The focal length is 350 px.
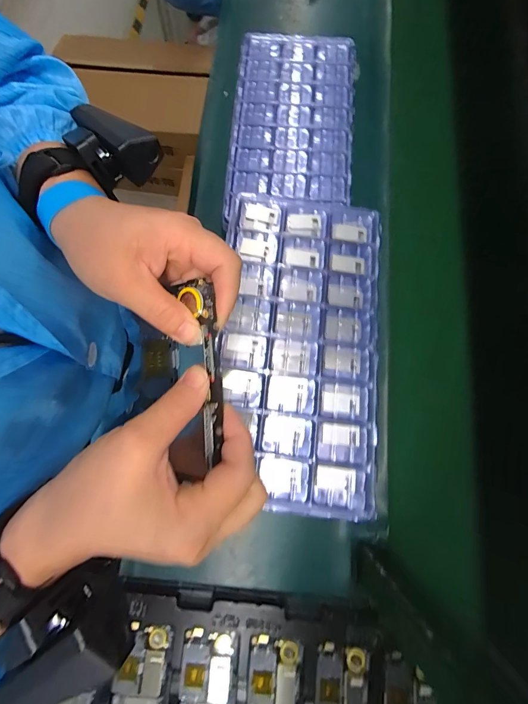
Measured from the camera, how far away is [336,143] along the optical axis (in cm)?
57.4

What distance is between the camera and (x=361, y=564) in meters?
0.50

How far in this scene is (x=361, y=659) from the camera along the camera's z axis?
0.50 meters

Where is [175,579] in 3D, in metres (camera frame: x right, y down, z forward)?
(-0.123, 0.299, 0.522)

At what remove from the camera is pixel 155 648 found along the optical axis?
0.51m

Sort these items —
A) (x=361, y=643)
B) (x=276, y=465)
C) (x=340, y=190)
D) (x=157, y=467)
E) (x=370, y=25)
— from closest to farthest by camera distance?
(x=157, y=467)
(x=276, y=465)
(x=361, y=643)
(x=340, y=190)
(x=370, y=25)

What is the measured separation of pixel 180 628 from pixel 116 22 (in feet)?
7.82

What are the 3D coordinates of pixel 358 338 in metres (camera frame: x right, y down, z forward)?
(0.122, -0.025, 0.460)

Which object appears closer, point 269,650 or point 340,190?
point 269,650

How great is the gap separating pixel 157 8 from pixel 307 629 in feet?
7.42

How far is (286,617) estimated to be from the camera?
50.7 centimetres

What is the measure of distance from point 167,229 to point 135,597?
0.51 meters

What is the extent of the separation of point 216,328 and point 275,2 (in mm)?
914

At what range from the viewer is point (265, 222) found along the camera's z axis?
0.47m

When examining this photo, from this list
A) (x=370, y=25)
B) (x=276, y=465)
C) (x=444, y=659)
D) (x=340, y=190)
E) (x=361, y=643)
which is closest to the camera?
(x=444, y=659)

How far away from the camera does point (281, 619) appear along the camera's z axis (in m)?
0.51

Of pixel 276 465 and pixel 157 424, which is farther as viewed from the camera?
pixel 276 465

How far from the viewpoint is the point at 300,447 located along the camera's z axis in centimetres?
43.3

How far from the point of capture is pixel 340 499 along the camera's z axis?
1.405 feet

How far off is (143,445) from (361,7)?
0.96 m

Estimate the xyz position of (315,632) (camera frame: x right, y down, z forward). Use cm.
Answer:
(6.4, 34.7, 50.8)

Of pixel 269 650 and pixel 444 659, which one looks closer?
pixel 444 659

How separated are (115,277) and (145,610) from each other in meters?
0.49
